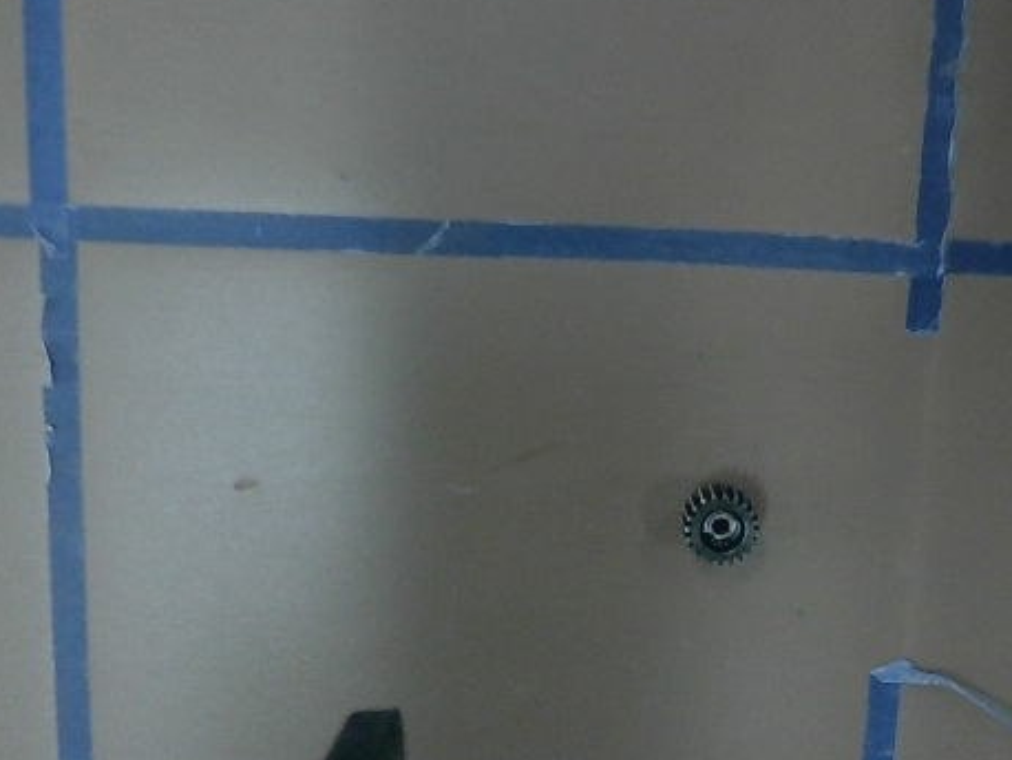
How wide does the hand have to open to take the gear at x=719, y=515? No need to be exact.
2 cm.
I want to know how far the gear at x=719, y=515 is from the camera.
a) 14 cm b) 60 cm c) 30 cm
c
